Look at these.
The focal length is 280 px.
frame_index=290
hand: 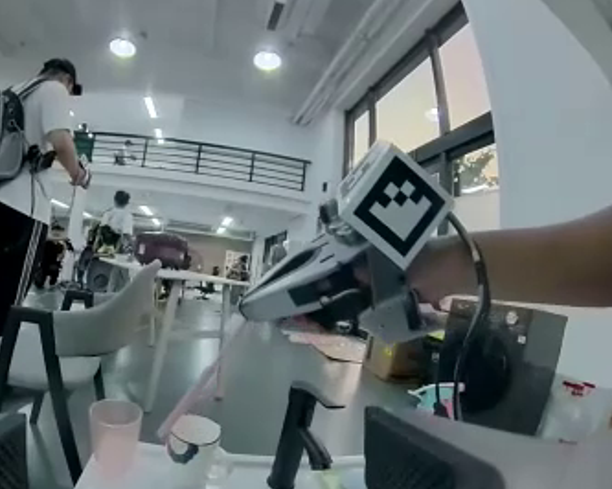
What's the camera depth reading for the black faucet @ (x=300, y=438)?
14.0 in
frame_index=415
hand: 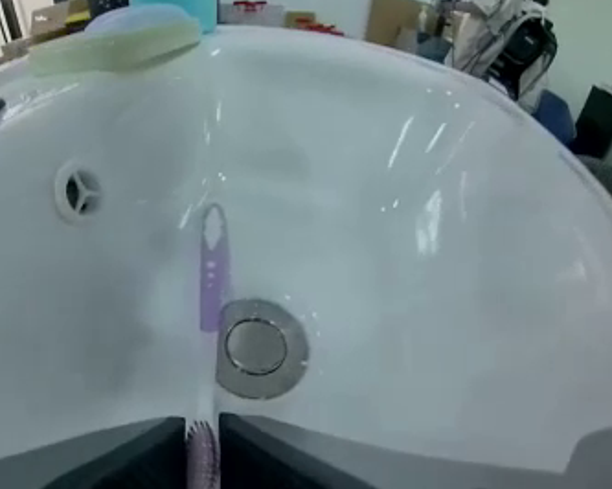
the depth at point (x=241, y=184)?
9.7 in
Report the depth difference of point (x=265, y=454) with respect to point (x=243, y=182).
-7.0 in
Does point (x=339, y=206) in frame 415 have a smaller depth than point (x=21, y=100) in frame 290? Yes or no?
yes
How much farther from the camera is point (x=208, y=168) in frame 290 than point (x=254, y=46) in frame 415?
247.3 in
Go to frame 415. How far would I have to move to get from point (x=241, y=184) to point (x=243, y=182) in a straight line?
0.1 in
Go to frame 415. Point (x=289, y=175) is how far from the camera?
10.0 in
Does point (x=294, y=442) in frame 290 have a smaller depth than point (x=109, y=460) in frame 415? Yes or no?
no
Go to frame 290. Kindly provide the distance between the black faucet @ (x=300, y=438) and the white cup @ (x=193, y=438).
6.0 in
